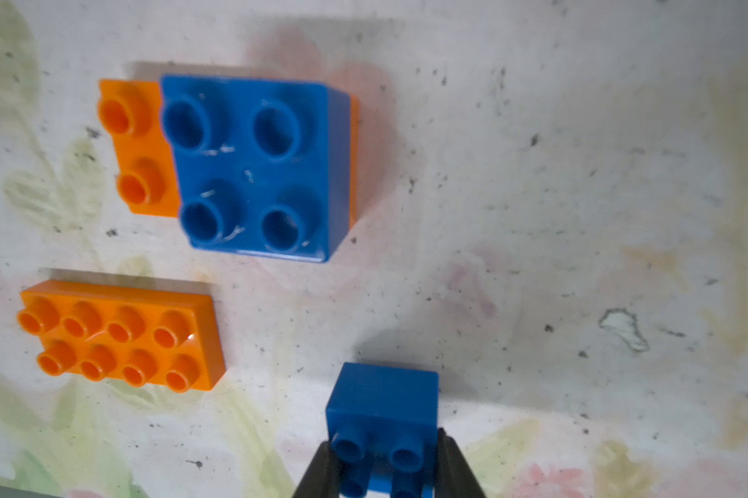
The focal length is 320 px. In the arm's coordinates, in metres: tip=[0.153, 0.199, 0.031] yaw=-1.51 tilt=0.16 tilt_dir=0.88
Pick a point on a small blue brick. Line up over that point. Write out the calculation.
Small blue brick: at (382, 391)
Where the gripper would land: (384, 457)
Offset right in the picture ≈ -0.001 m
Offset up in the picture ≈ 0.018 m
Picture right, in the arm's axes = (cos(yaw), sin(yaw)) = (cos(-1.51), sin(-1.51)) = (0.061, -0.998)
Picture up, in the arm's axes = (-sin(yaw), cos(yaw)) = (0.998, 0.061)
Move = offset right · picture right + offset up · picture up = -0.001 · (0.061, -0.998) + 0.018 · (0.998, 0.061) = (0.018, 0.002) m
Goal = tip + move = (0.153, 0.199) + (0.018, 0.002) = (0.171, 0.201) m
Length of the move = √(0.018² + 0.002²) = 0.018 m
Lined up before the move (within 0.02 m)? 0.018 < 0.02, so yes
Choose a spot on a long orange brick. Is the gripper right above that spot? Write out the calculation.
Long orange brick: at (123, 337)
Where the gripper would land: (384, 457)
Offset right in the picture ≈ -0.088 m
Offset up in the picture ≈ 0.026 m
Picture right, in the arm's axes = (cos(yaw), sin(yaw)) = (cos(-1.51), sin(-1.51)) = (0.061, -0.998)
Picture up, in the arm's axes = (-sin(yaw), cos(yaw)) = (0.998, 0.061)
Move = offset right · picture right + offset up · picture up = -0.088 · (0.061, -0.998) + 0.026 · (0.998, 0.061) = (0.021, 0.089) m
Goal = tip + move = (0.153, 0.199) + (0.021, 0.089) = (0.174, 0.288) m
Length of the move = √(0.021² + 0.089²) = 0.091 m
Lined up (within 0.02 m)? 0.091 ≥ 0.02, so no
